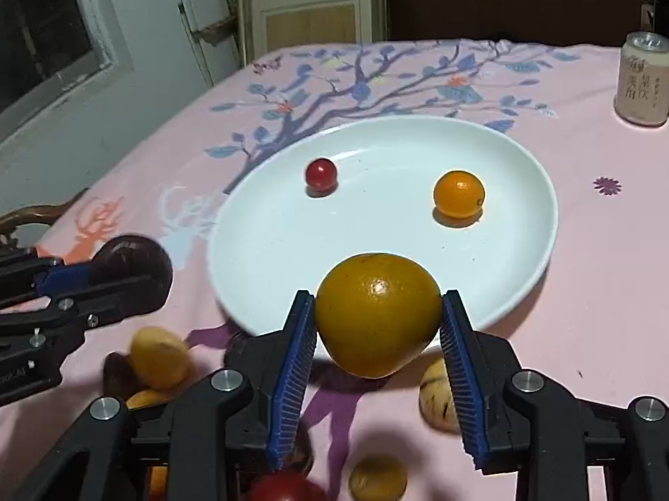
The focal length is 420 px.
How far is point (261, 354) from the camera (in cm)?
8.8
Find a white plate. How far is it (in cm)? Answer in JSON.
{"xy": [276, 238], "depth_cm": 33.0}
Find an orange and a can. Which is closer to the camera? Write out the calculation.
Orange: at (457, 192), depth ≈ 29.2 cm
Can: at (646, 72), depth ≈ 35.2 cm
Comparison: 29.2 < 35.2
Answer: orange
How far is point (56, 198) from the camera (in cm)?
105.0
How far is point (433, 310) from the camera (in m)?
0.111
